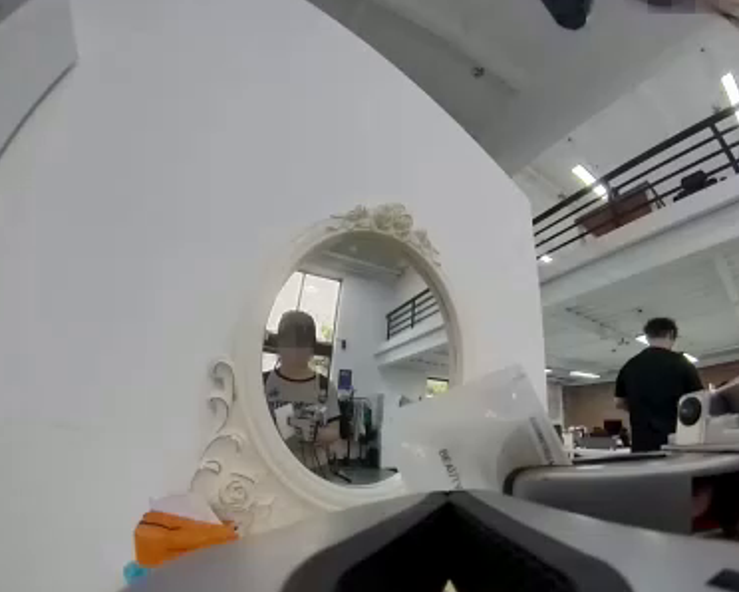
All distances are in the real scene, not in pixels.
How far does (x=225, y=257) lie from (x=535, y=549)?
0.653m

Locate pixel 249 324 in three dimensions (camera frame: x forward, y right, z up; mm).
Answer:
(564, -228, -50)

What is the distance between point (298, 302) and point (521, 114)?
407.4 centimetres

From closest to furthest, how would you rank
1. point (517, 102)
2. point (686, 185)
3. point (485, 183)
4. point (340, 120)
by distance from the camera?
point (340, 120), point (485, 183), point (686, 185), point (517, 102)

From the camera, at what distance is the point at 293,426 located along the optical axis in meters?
0.569

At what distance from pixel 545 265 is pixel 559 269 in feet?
0.668

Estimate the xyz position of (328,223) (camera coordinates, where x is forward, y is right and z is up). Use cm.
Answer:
(68.7, -9.3, 16.3)

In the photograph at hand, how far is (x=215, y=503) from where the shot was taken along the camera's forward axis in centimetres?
43.3

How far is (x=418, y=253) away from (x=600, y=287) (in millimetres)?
2571

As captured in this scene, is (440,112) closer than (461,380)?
No

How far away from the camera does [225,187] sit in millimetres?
646

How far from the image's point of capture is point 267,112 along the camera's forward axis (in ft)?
2.453

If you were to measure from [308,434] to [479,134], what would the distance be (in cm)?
438.3

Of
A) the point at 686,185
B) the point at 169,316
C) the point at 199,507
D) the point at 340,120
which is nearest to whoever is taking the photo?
the point at 199,507

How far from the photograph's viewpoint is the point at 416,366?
0.716m

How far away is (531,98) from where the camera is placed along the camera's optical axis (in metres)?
3.067

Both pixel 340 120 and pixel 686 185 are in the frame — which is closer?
pixel 340 120

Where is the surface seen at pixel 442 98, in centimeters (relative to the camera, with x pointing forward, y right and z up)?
(351.7, 81.3, 256.4)

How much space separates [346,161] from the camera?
785 mm

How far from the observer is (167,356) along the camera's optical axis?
0.504 metres

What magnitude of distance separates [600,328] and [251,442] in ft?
13.497

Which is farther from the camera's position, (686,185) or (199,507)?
(686,185)

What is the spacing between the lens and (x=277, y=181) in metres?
0.692
